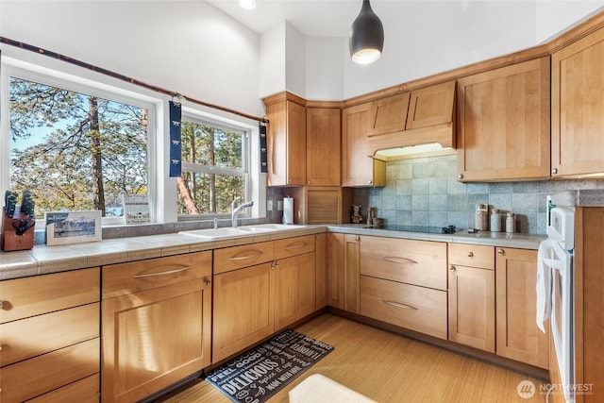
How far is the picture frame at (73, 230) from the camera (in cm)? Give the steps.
Opposite edges: (45, 229), (101, 226)
Physical size ≈ 34.5 cm
Size in the image = sqrt((101 - 45)^2 + (229 - 226)^2) = 56 px
Focal length ≈ 270 px
Distance from the camera = focal length * physical size / size in the image = 270 * 34.5 / 56 = 166.3 cm
